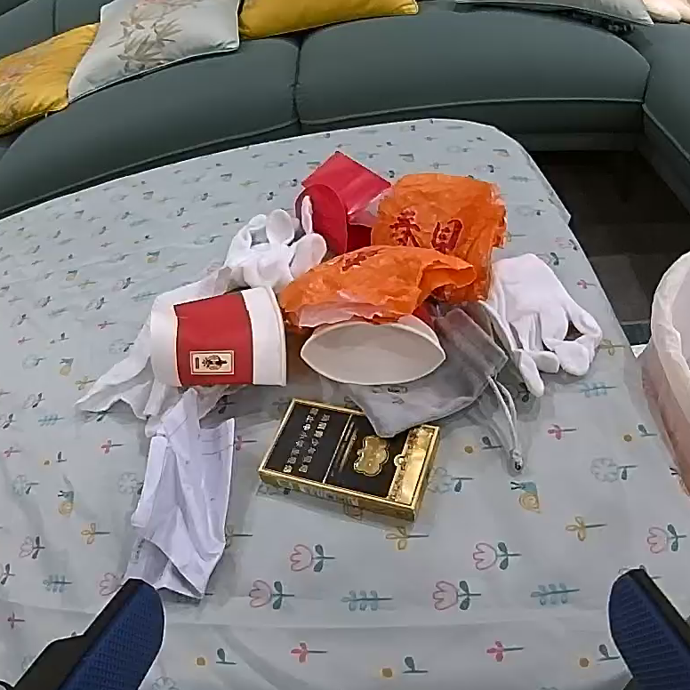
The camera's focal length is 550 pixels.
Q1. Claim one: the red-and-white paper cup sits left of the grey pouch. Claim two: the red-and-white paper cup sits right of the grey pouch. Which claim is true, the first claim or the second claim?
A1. the first claim

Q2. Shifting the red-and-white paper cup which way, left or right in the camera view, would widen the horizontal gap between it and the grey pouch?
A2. left

